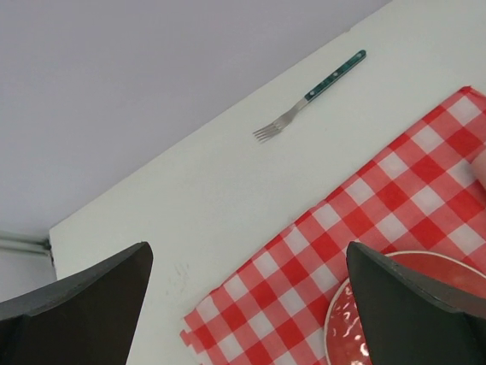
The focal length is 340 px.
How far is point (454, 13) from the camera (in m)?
0.49
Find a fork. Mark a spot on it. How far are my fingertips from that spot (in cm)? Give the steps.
Where the fingertips would meet: at (247, 249), depth ≈ 14.9 cm
Fork: at (263, 134), depth ≈ 55.6 cm
Ahead = object depth − fingertip depth = 55.6 − 14.9 = 40.7 cm
Right of the fingertips ≈ 2.2 cm
Down from the fingertips ≈ -14.3 cm
Total distance = √(ahead² + right² + down²) = √(40.7² + 2.2² + (-14.3)²) = 43.2 cm
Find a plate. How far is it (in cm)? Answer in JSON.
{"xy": [347, 354], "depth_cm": 41.7}
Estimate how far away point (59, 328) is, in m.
0.08
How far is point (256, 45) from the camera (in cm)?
50.7
